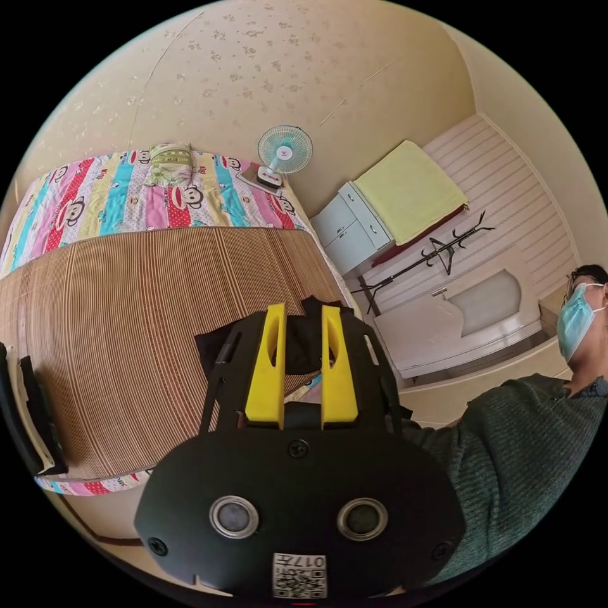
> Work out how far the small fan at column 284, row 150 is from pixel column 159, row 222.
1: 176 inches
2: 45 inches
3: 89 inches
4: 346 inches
2
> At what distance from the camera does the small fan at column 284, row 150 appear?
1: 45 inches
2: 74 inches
1
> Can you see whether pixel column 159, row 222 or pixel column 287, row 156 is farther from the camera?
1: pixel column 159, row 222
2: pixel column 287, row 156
2
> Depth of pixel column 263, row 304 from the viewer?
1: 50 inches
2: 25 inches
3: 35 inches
3
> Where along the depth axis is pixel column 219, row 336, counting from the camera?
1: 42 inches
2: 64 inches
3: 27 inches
3
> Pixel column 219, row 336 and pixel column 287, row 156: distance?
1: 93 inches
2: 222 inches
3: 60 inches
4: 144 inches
3
